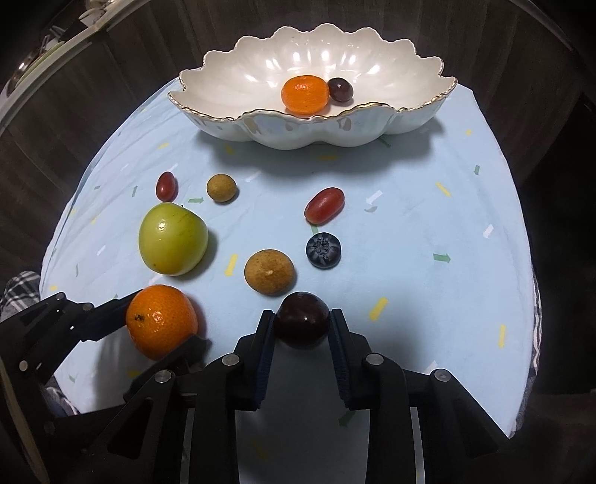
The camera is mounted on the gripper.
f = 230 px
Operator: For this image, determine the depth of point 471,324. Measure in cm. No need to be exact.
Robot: That's 11 cm.
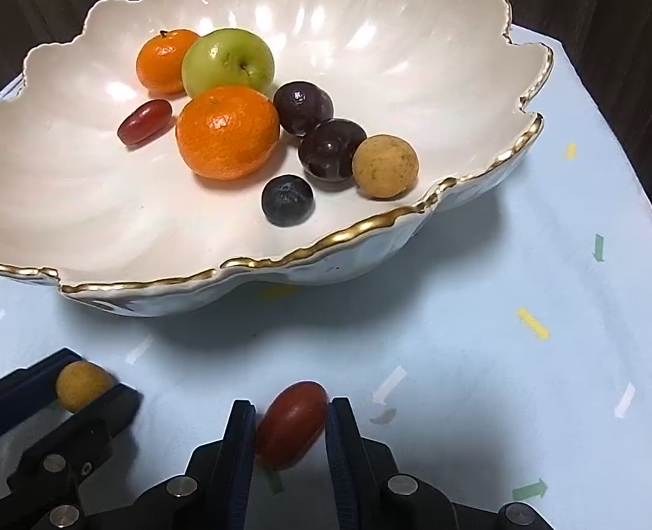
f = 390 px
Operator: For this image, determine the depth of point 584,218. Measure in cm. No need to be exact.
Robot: That's 16 cm.
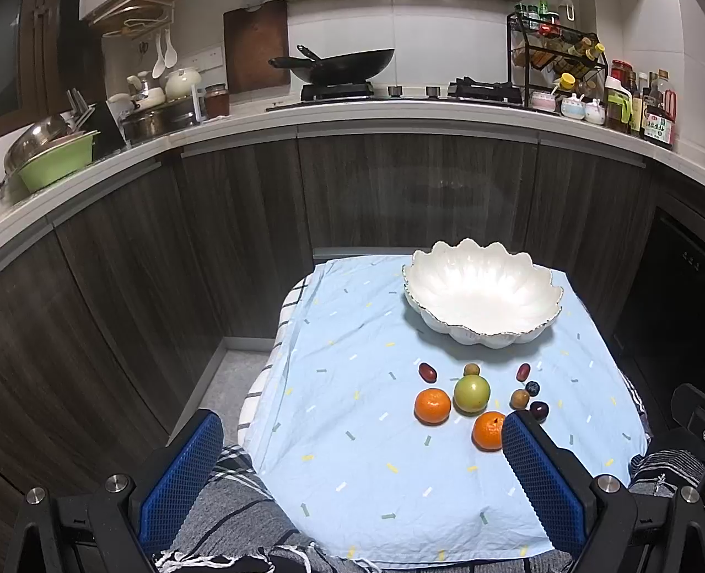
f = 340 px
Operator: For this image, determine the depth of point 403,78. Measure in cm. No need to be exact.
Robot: That's 113 cm.
